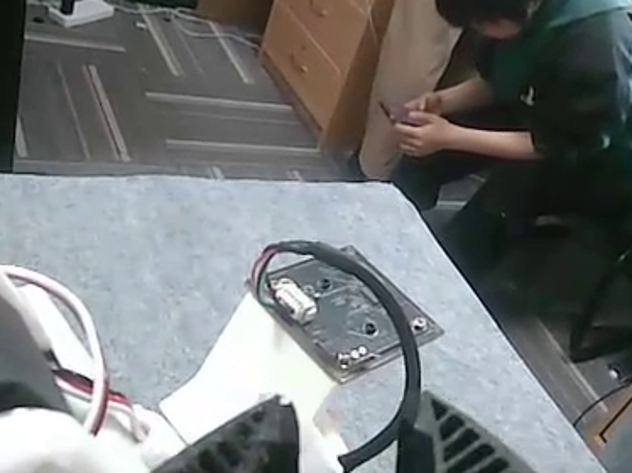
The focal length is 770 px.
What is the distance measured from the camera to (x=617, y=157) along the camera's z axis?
4.601ft

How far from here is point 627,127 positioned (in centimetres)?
135.2

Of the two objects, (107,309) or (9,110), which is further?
(9,110)

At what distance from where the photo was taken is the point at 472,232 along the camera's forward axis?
1575mm

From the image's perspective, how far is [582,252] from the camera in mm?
1563

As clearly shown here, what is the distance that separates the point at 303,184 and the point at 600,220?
0.976m

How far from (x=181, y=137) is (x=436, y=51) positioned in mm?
647

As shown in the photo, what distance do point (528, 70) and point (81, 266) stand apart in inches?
38.47

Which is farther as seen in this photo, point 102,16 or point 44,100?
point 102,16

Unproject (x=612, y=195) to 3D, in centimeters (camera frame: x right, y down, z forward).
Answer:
(57.4, -8.0, 146.9)

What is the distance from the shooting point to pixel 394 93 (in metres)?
1.621

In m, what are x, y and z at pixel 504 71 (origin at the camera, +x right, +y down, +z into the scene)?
(0.334, -0.291, 1.366)

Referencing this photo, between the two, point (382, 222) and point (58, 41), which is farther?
point (58, 41)

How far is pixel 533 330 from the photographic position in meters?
1.626

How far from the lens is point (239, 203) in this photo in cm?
67.6

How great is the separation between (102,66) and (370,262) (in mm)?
1485

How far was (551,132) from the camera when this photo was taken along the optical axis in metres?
1.331
